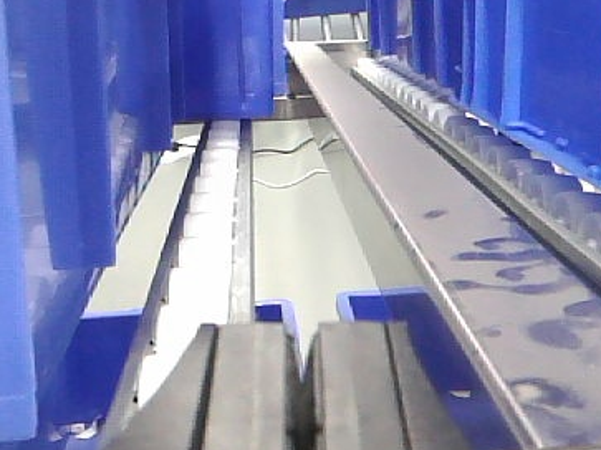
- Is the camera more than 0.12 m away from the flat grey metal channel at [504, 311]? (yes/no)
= yes
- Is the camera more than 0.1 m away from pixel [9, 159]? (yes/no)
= yes
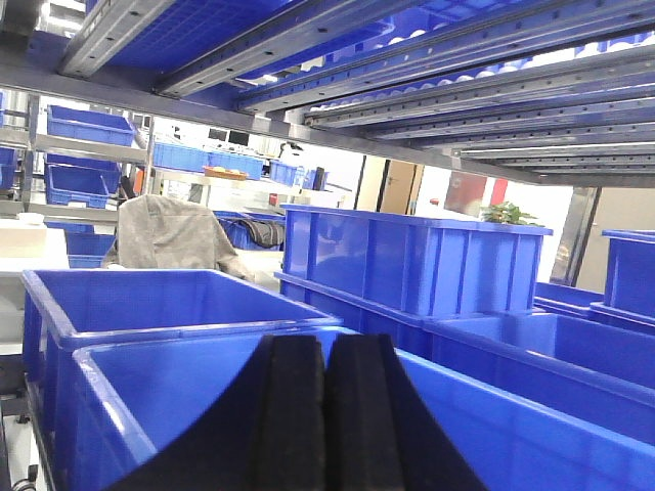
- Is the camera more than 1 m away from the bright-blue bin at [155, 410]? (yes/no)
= no
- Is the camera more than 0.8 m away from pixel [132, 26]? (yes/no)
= no
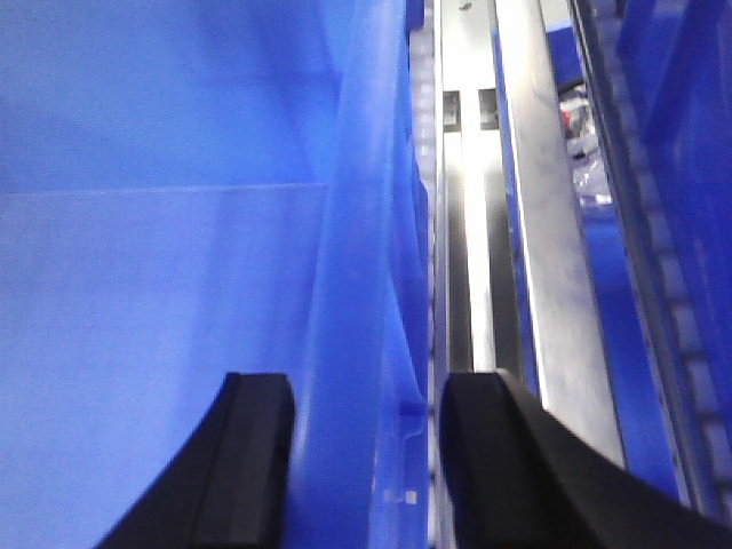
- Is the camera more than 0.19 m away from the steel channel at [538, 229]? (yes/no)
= yes
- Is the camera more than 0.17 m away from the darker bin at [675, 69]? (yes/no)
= yes
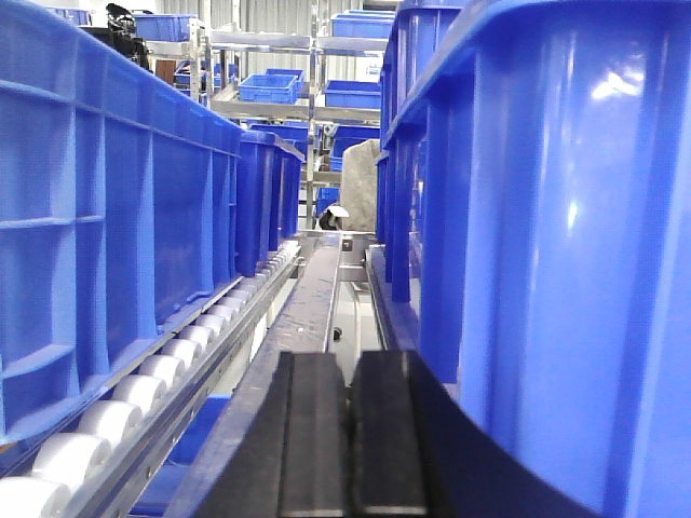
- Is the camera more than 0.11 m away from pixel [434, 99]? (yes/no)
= yes
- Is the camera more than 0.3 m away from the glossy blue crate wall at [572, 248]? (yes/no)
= no
